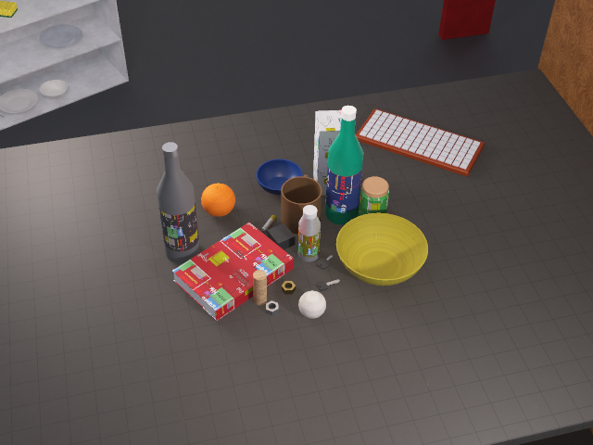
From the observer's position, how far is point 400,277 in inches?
68.26

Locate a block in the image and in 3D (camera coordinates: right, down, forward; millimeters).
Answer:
(282, 235), at (-32, 30, 1865)

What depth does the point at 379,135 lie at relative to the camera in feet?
6.993

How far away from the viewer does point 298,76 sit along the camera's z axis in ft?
11.920

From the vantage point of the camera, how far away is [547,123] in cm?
219.8

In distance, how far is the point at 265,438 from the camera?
5.066ft

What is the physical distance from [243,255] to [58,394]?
47.3cm

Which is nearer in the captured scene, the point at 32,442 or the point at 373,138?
the point at 32,442

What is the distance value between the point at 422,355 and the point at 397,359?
0.169 ft

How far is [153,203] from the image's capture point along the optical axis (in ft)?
6.469

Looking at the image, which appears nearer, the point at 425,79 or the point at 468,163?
the point at 468,163

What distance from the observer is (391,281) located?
173.4 centimetres

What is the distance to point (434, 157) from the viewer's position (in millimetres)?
2074

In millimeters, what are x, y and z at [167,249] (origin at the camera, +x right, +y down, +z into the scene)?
(-280, 59, 1828)

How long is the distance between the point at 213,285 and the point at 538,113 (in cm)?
102.7

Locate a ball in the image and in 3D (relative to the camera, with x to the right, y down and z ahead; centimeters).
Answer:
[312,304], at (3.3, 16.5, 170.1)

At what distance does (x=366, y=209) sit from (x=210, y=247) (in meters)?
0.358

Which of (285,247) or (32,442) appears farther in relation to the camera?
(285,247)

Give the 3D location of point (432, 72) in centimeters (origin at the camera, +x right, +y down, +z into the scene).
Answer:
(58.9, -65.0, 366.4)
